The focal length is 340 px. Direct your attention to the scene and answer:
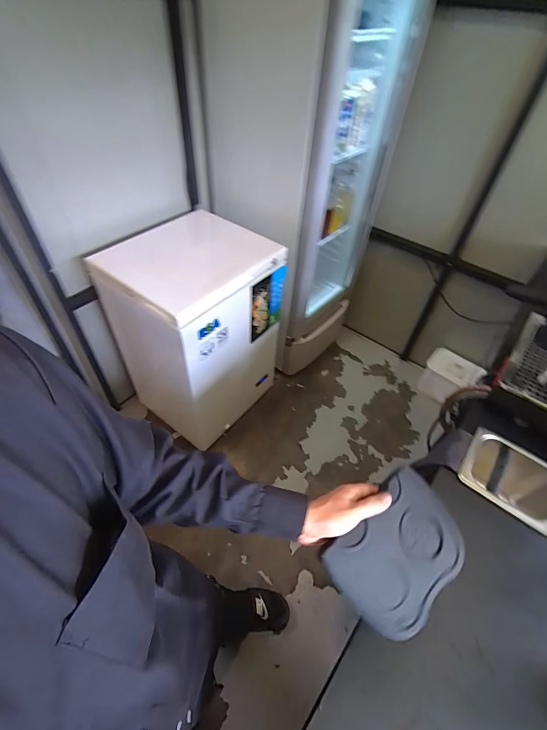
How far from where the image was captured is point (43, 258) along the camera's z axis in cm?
110.3

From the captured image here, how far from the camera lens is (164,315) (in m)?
1.04

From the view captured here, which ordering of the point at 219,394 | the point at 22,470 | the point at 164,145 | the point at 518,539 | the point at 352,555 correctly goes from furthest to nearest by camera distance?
the point at 219,394 > the point at 164,145 > the point at 518,539 > the point at 352,555 > the point at 22,470

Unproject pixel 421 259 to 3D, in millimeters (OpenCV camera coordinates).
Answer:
(798, -571, 1859)

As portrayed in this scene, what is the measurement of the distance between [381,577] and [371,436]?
1406 mm

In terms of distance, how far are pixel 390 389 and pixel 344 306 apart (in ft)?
1.87

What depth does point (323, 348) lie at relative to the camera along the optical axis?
221.3 cm

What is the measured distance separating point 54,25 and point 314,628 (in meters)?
1.91

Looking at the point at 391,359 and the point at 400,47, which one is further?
the point at 391,359

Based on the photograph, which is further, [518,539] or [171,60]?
[171,60]

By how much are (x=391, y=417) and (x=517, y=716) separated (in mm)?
1492

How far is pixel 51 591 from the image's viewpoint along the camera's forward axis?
20.4cm

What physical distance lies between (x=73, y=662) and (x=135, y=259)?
3.917 ft

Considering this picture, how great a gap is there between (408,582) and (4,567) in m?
0.48

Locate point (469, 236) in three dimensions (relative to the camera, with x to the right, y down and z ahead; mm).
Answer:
(1011, -661, 1772)

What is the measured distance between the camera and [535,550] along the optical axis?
626mm

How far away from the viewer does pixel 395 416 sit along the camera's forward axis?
191.5 centimetres

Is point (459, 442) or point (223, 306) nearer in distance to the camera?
point (459, 442)

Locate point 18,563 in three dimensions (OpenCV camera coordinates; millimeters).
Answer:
(-141, 110, 190)

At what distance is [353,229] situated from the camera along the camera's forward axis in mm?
1855

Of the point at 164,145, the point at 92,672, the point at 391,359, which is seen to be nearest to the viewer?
the point at 92,672

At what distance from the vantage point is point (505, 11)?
116.7 centimetres

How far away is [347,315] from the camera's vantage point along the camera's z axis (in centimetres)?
229.2
